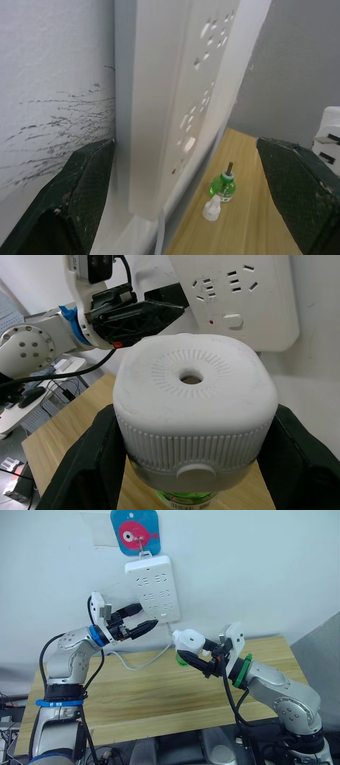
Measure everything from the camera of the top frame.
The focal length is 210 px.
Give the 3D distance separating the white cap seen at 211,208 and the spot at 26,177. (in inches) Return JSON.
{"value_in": 11.5}
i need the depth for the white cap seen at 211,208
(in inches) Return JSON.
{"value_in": 12.6}
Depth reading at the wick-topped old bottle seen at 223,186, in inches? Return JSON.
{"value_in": 14.0}
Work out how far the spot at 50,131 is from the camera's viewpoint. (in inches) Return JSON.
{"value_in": 3.0}
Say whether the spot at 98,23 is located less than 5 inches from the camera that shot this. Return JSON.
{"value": true}
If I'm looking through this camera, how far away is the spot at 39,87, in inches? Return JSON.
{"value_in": 2.6}
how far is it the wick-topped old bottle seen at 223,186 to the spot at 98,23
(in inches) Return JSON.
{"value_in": 13.2}
